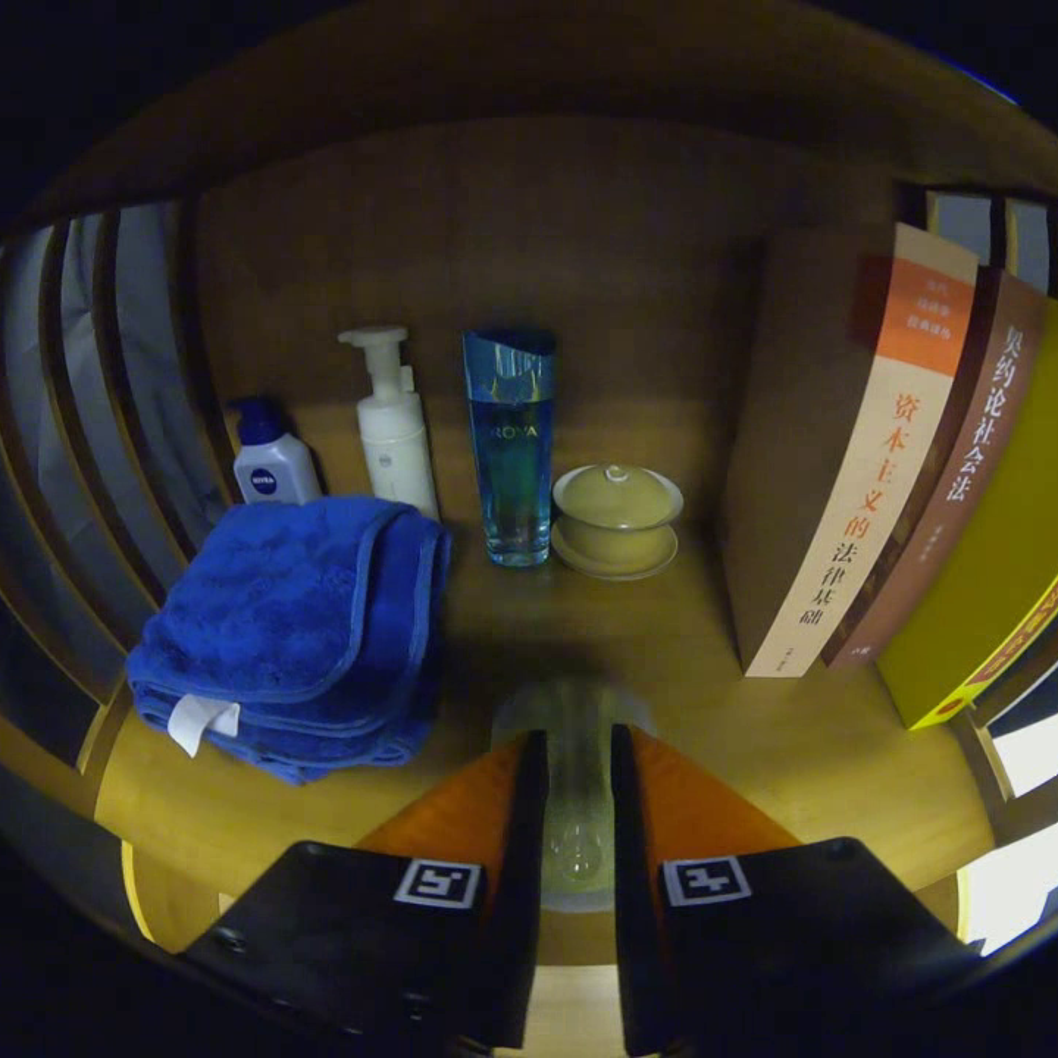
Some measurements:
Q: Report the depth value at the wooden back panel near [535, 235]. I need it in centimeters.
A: 23.1 cm
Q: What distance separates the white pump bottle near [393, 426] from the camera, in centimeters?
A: 28.0 cm
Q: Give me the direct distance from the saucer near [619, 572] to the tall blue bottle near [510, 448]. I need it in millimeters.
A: 116 mm
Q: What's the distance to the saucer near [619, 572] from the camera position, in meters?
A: 0.317 m
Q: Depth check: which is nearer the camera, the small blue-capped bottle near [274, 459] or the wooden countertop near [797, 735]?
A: the wooden countertop
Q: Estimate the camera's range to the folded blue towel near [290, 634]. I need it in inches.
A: 7.5 in
